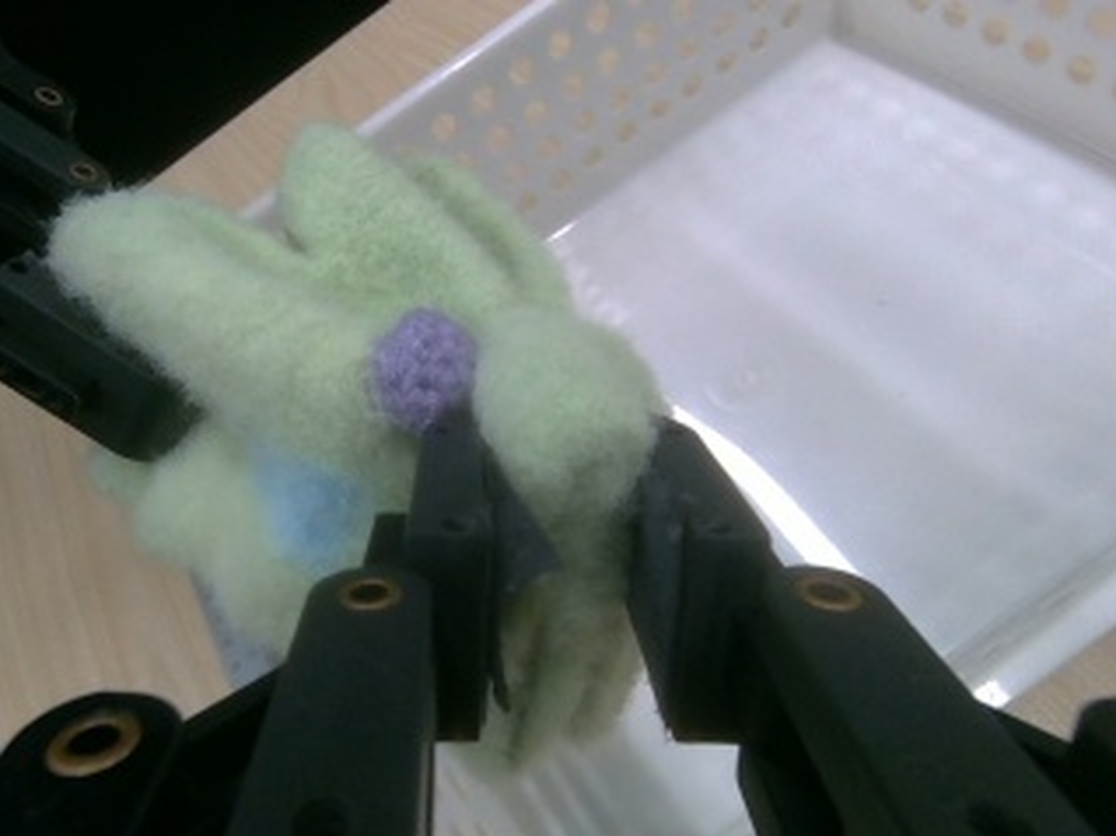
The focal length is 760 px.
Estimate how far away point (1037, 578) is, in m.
0.192
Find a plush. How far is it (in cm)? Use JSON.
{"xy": [344, 323], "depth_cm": 9.3}
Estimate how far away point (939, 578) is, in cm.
19.9
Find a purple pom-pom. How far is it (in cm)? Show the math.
Location: (425, 365)
Edges: (384, 407), (461, 330)
Span in the image = sqrt((461 - 384)**2 + (407 - 330)**2) = 109 px
Physical span ~ 1.3 cm
Depth = focal length * physical span / span in the image = 760 * 1.3 / 109 = 9.1 cm
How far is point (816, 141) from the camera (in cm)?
27.4
